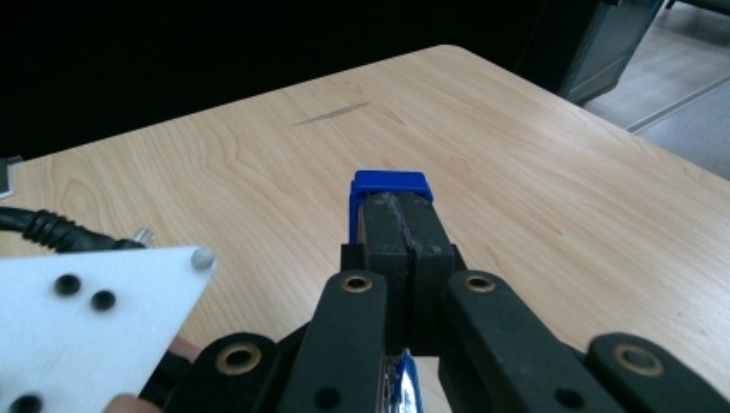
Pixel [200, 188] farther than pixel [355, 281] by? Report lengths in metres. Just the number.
0.225

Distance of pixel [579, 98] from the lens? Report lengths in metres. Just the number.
1.426

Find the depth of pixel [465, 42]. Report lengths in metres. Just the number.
1.063

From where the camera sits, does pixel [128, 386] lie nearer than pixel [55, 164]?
Yes.

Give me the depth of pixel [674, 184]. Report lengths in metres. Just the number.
0.321

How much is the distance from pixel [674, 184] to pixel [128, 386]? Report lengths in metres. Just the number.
0.405

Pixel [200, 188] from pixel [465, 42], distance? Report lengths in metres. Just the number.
0.987

